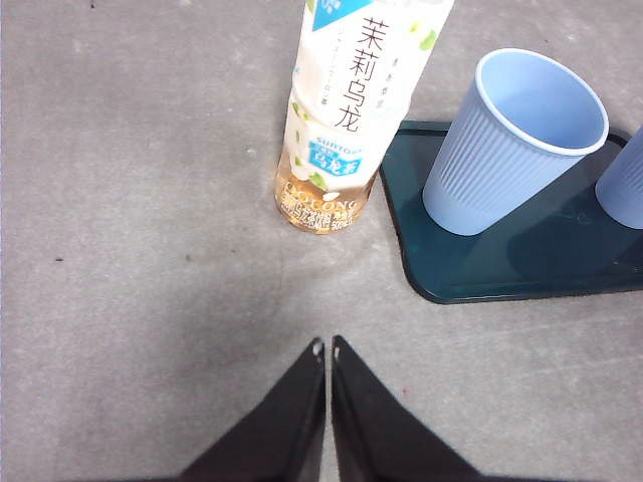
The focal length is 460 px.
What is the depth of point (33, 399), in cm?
23.7
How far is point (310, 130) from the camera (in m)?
0.24
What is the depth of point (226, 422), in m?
0.25
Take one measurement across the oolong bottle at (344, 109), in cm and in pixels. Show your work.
True span ≈ 6.3 cm
Edges: (288, 99), (403, 120)
Apparent span = √((403 - 288)² + (120 - 99)²) = 117 px
